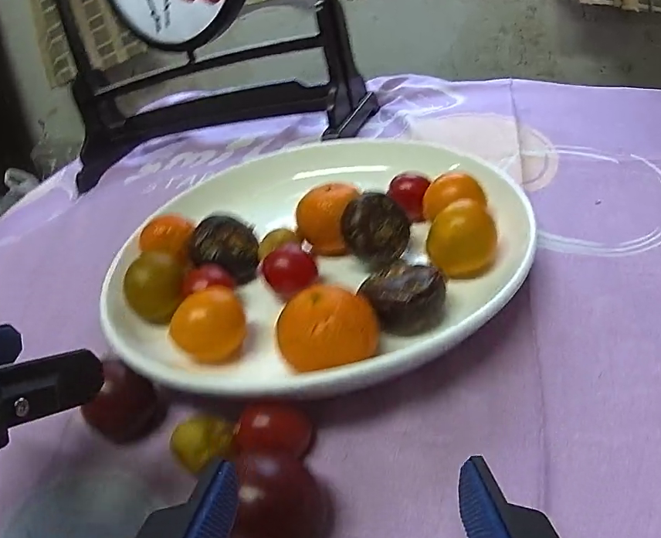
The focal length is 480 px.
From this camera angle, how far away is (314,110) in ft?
1.59

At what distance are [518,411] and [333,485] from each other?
0.273 feet

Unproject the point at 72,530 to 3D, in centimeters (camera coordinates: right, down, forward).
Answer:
(-12.2, 11.5, 17.2)

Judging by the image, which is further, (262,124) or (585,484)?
(262,124)

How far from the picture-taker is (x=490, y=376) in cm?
20.1

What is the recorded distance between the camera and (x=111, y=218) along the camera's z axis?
432 mm

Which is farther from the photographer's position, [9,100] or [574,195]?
[9,100]

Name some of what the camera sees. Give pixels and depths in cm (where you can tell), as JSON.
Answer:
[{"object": "small yellow-green fruit", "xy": [200, 440], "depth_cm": 17.9}, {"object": "red tomato", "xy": [271, 430], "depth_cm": 17.9}, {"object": "dark red plum", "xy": [120, 401], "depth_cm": 19.6}, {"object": "white plate", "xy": [501, 276]}]

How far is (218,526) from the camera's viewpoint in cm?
9.5

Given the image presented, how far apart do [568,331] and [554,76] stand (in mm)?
942

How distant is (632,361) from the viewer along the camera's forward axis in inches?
7.26

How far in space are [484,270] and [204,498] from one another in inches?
7.82

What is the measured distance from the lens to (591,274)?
235mm

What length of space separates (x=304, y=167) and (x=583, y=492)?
304 mm

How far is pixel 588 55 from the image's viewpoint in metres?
0.86

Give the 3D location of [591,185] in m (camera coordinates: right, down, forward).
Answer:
(0.186, -0.067, 0.306)

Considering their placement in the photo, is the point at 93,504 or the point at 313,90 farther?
the point at 313,90

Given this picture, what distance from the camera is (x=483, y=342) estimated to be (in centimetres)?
21.8
